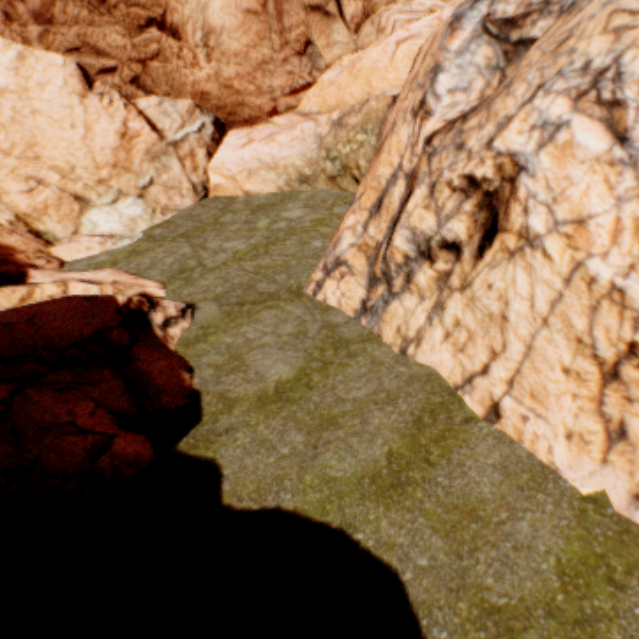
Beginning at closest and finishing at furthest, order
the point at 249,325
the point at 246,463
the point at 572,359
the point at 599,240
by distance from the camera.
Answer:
the point at 599,240 < the point at 572,359 < the point at 246,463 < the point at 249,325

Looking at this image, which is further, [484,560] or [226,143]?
[226,143]

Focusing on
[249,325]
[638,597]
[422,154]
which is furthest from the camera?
[249,325]

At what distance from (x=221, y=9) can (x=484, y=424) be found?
63.1 ft

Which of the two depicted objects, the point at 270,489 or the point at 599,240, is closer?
the point at 599,240

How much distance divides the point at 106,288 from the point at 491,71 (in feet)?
36.1

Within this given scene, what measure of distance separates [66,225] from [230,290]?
8.08 meters

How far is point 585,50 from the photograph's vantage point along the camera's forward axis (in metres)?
8.30

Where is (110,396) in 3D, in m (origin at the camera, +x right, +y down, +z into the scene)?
(-4.00, 1.44, 11.43)

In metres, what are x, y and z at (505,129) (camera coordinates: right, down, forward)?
(3.18, -3.24, 9.18)

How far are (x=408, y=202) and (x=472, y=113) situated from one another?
2.33 metres

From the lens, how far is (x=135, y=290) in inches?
615

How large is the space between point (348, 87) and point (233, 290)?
12.5 meters

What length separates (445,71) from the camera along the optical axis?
11616 millimetres

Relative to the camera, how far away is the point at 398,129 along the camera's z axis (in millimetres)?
12701

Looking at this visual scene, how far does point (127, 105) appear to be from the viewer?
21.5 meters

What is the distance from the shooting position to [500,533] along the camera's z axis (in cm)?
794

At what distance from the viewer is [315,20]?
24409mm

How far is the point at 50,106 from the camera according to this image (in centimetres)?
2038

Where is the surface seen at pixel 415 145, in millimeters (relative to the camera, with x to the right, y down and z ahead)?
(2034, -3660, 11485)

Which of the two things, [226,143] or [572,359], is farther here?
[226,143]

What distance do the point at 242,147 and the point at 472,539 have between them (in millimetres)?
18470

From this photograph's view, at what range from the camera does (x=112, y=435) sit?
1023 centimetres
